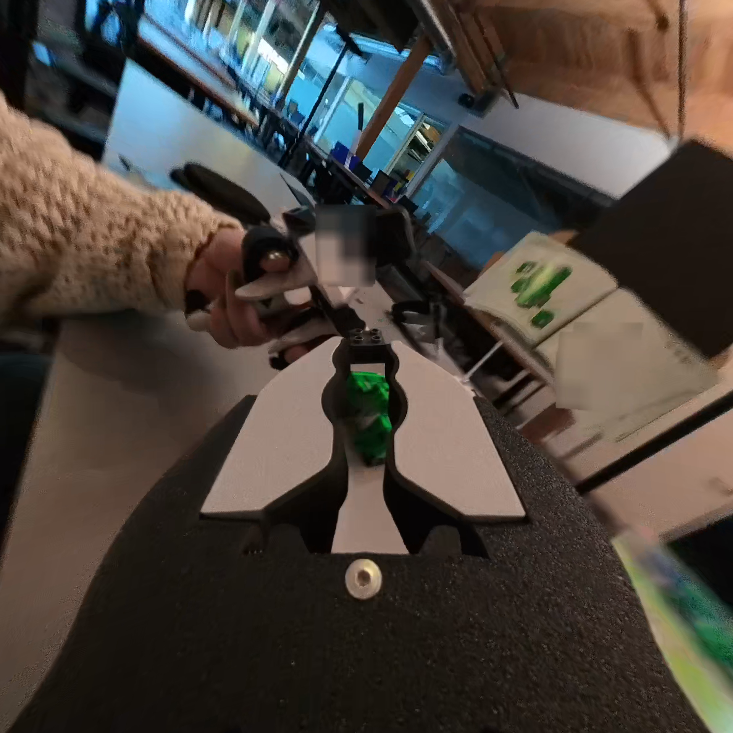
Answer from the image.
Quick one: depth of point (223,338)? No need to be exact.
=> 232 millimeters
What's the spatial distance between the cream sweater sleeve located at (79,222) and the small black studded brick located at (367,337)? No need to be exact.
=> 232 millimeters
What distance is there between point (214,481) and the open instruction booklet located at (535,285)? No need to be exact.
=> 605 millimeters
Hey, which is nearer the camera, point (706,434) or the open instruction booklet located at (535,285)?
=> The open instruction booklet located at (535,285)
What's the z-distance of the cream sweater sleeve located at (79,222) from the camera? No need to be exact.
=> 215 millimeters
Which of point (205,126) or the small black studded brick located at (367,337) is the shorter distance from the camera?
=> The small black studded brick located at (367,337)
